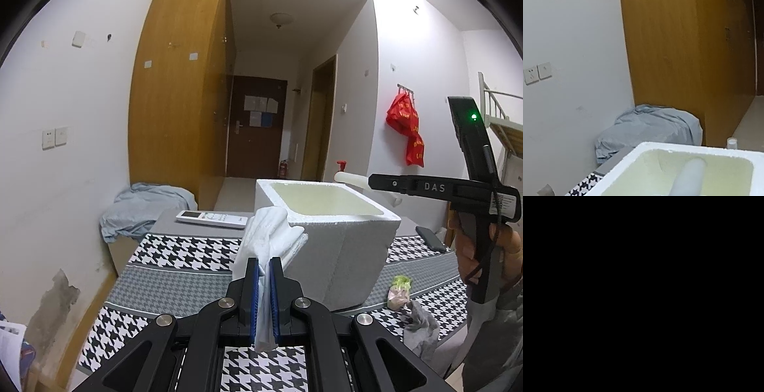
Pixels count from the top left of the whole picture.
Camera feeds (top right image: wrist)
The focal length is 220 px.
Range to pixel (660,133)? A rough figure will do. 128 cm
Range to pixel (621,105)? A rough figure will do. 165 cm
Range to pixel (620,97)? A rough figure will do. 163 cm
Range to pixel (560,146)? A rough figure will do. 121 cm
